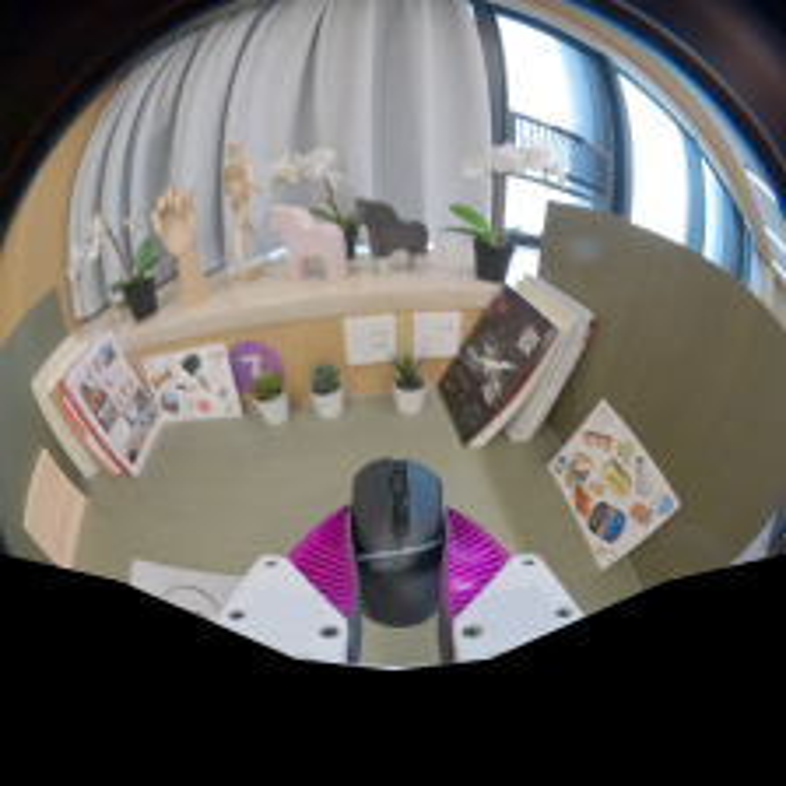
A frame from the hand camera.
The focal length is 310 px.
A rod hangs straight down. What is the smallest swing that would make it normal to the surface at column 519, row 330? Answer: ~65 deg
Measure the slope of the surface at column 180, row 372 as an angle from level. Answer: ~80 deg
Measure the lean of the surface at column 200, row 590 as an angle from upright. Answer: ~90 deg
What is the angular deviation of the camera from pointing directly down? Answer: ~52 deg
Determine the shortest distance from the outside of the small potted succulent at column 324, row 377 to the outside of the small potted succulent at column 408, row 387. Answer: ~4 inches
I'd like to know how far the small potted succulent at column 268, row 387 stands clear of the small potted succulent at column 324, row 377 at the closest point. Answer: ~2 inches
